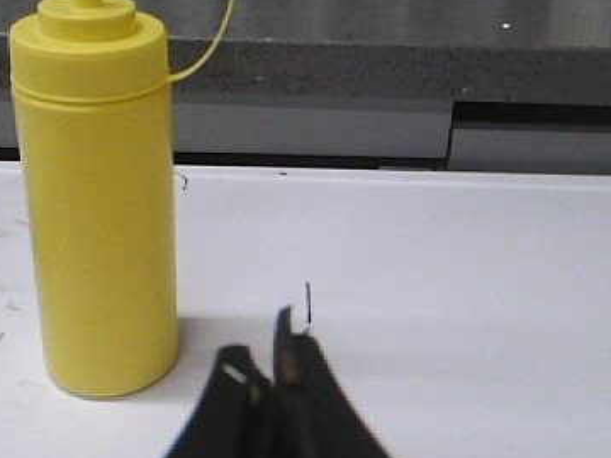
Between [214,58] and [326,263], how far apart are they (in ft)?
0.534

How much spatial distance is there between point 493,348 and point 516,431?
0.059 meters

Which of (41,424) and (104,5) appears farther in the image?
(41,424)

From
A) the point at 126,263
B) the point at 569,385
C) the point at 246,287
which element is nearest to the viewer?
the point at 126,263

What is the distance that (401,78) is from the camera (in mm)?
555

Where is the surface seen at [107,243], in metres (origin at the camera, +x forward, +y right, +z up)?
(0.338, -0.081, -0.006)

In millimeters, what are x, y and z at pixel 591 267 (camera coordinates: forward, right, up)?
(497, 164, -21)

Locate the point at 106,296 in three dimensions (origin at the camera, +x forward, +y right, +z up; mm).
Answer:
(350, -84, -28)

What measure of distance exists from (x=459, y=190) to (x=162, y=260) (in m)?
0.274

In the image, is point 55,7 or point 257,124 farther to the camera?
point 257,124

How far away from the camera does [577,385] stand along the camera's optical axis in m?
0.405

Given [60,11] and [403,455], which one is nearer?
[60,11]

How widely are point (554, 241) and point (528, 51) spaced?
0.126 metres

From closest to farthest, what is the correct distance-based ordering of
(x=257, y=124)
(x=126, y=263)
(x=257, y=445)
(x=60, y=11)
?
(x=257, y=445)
(x=60, y=11)
(x=126, y=263)
(x=257, y=124)

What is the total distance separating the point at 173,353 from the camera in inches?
15.62

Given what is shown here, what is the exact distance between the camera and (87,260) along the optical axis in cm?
34.0

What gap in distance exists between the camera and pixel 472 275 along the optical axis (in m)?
0.484

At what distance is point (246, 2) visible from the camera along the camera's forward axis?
0.627 meters

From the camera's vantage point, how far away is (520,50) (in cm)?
54.8

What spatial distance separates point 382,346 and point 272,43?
0.736 ft

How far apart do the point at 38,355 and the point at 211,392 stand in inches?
12.95

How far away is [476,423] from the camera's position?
0.378 m

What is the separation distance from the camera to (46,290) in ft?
1.163
